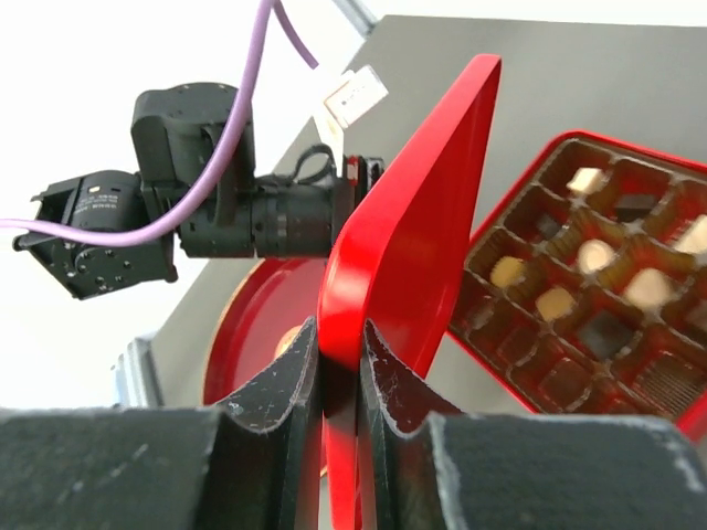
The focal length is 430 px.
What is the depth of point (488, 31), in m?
0.529
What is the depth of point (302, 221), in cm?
30.5
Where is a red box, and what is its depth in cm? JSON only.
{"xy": [541, 359], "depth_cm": 30.5}
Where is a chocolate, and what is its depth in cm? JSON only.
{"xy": [604, 334], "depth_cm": 29.7}
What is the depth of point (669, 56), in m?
0.364
